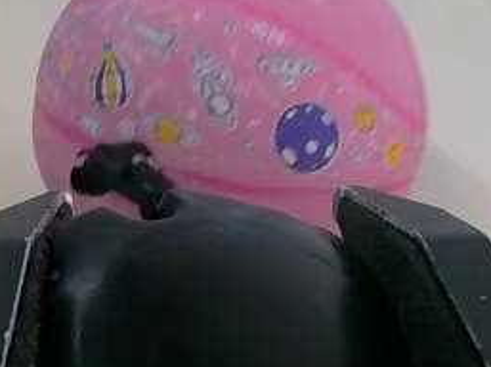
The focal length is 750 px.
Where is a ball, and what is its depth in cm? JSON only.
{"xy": [232, 44], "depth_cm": 27.5}
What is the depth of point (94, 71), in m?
0.290
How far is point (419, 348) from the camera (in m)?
0.070
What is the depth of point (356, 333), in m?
0.073
